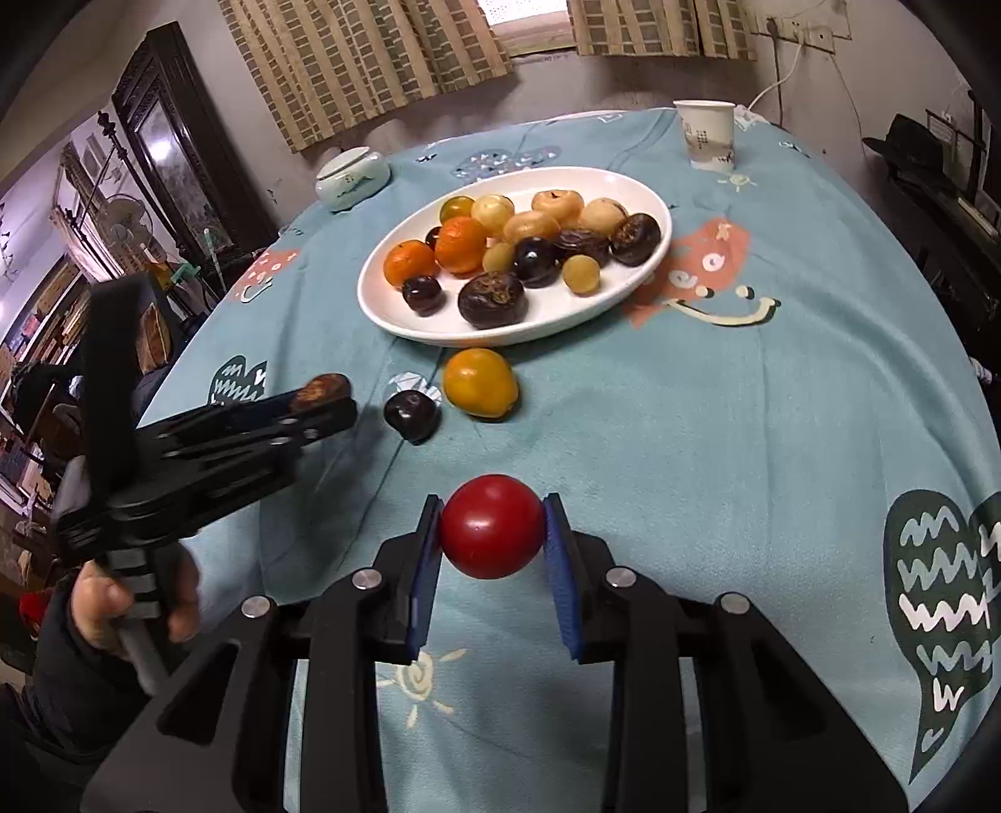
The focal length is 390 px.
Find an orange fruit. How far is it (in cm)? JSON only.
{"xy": [479, 383], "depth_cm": 19.8}
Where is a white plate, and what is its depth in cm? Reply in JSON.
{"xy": [401, 313], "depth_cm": 28.0}
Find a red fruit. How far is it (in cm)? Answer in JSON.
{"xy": [492, 527], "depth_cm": 10.2}
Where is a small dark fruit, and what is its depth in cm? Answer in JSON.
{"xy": [410, 414], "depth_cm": 21.2}
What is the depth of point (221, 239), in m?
1.296
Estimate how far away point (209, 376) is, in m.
0.371
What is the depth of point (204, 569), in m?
0.209
